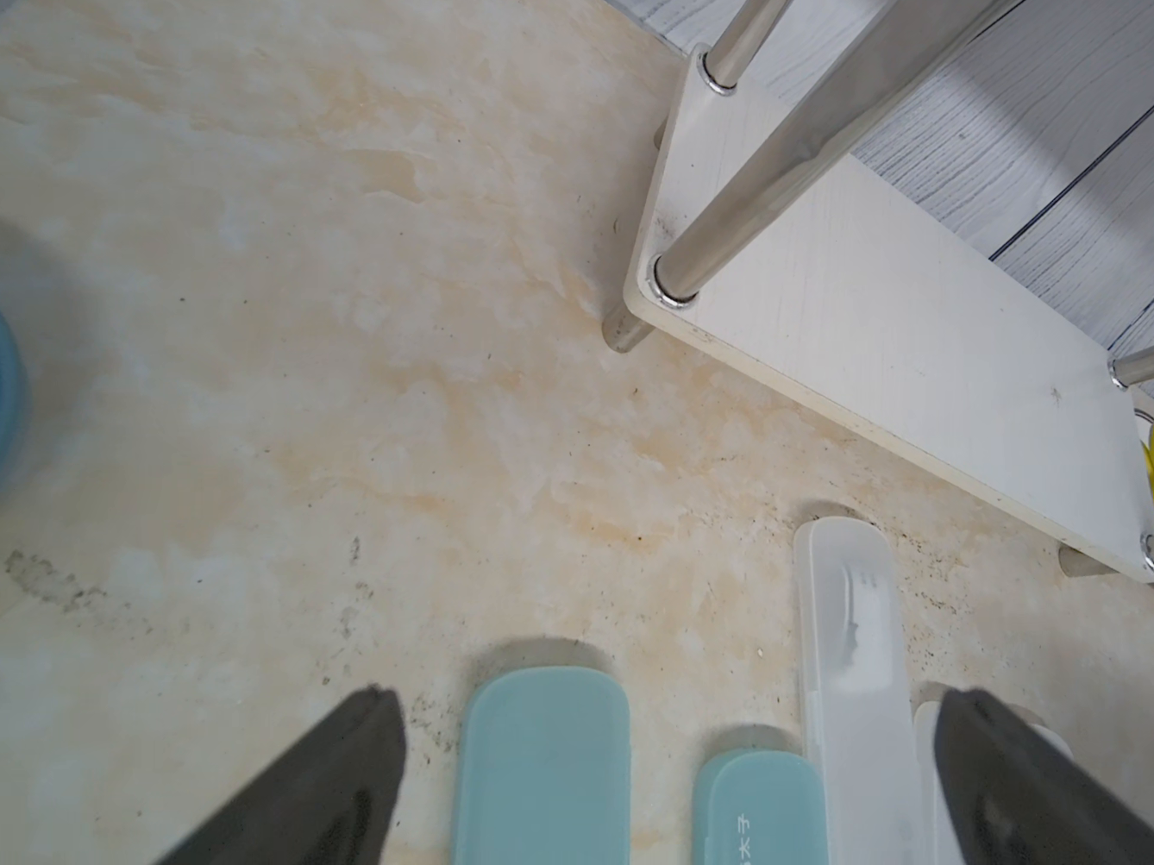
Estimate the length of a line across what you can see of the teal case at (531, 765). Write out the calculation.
Actual size ≈ 7.4 cm
Opposite edges: (460, 765), (630, 765)
Size in pixels = 630 - 460 = 170 px
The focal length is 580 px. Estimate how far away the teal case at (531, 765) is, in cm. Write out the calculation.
Distance = focal length * actual size / size in pixels = 580 * 7.4 / 170 = 25.2 cm
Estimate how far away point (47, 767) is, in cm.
18.6
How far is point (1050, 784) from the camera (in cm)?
7.0
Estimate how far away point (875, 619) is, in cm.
35.6
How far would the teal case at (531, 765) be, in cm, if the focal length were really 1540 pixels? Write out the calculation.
Distance = focal length * actual size / size in pixels = 1540 * 7.4 / 170 = 67.0 cm
